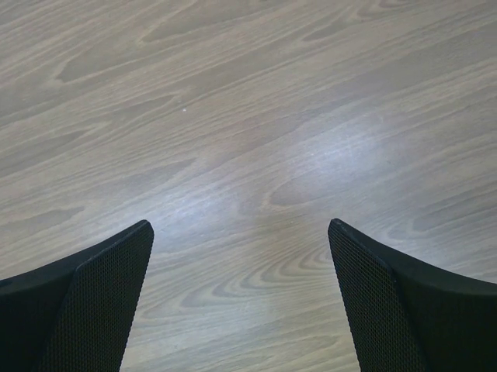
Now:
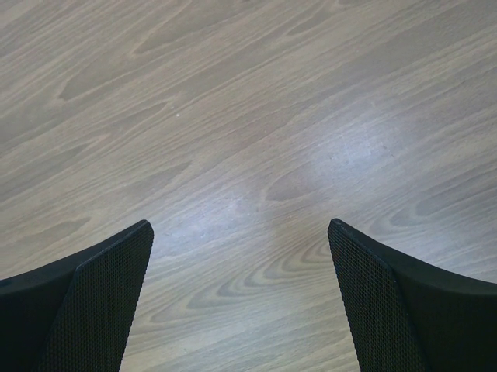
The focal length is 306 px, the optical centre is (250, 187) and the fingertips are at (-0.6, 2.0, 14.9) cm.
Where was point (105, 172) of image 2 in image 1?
[103, 161]
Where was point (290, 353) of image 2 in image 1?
[281, 355]
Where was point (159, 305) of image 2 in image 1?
[152, 301]
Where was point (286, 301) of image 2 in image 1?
[282, 304]
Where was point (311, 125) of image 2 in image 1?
[319, 134]
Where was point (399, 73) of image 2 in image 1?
[409, 91]
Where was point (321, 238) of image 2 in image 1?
[320, 245]
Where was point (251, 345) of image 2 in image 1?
[243, 345]
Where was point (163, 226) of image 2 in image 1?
[161, 222]
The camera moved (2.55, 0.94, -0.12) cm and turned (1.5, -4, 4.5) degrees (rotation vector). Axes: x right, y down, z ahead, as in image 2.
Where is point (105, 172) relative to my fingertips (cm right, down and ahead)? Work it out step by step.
Match in image 1: (103, 161)
Lens distortion: small
Corrected for the turn = (103, 161) rotated by (-1.5, 4, -4.5) degrees = (127, 180)
Disparity in x = 127 − 105 = 22 px
Pixels from centre = 127 − 250 = -123 px
Depth = (focal length × move right − pixels from centre × move ahead) / disparity = (306 × 2.55 − (-123) × (-0.12)) / 22 = (780.3 − 14.76) / 22 = 765.54 / 22 = 34.8 cm
Right of the camera ≈ -16.7 cm
Down from the camera ≈ -1.8 cm
Offset = (right, down, depth) − fingertips = (-16.7, -1.8, 34.8) − (-0.6, 2.0, 14.9) = (-16.1, -3.8, 19.9) cm
Is that point where the fingertips would close? no
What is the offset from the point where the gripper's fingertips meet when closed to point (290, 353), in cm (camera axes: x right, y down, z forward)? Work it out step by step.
Match in image 1: (281, 355)
Lens distortion: small
Corrected for the turn = (281, 355) rotated by (-1.5, 4, -4.5) degrees = (317, 364)
Disparity in x = 317 − 290 = 27 px
Pixels from centre = 317 − 250 = 67 px
Depth = (focal length × move right − pixels from centre × move ahead) / disparity = (306 × 2.55 − 67 × (-0.12)) / 27 = (780.3 − (-8.04)) / 27 = 788.34 / 27 = 29.2 cm
Right of the camera ≈ 3.8 cm
Down from the camera ≈ 16.1 cm
Offset = (right, down, depth) − fingertips = (3.8, 16.1, 29.2) − (-0.6, 2.0, 14.9) = (4.4, 14.1, 14.3) cm
Is that point where the fingertips would close? no
